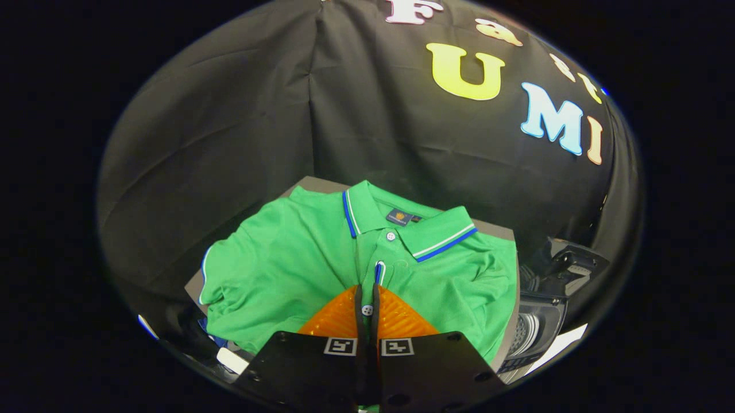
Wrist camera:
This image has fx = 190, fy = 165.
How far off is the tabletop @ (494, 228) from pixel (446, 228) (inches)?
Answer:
about 5.5 in
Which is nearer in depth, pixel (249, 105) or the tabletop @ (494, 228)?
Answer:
the tabletop @ (494, 228)
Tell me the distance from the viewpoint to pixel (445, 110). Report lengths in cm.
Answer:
about 59.0 cm
